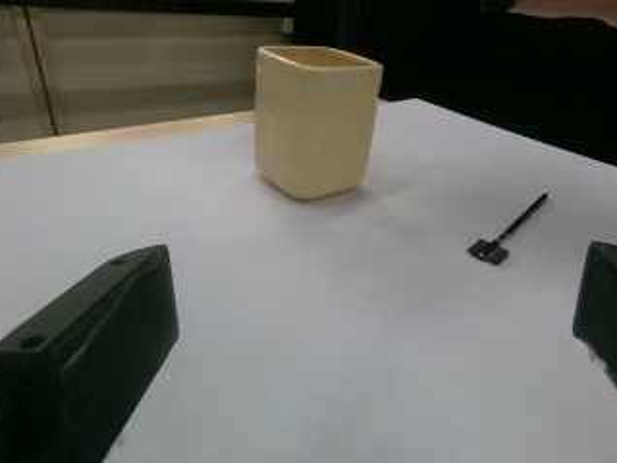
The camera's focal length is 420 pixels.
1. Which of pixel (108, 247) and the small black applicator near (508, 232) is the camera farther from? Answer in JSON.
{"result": "small black applicator near (508, 232)"}
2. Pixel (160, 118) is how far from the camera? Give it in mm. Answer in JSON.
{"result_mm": 1613}
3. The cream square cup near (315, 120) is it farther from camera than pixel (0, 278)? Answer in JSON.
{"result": true}
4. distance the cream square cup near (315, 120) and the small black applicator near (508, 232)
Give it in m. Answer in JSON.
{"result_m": 0.182}
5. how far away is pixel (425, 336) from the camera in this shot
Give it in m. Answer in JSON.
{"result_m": 0.234}
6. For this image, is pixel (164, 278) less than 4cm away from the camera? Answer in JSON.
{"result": false}
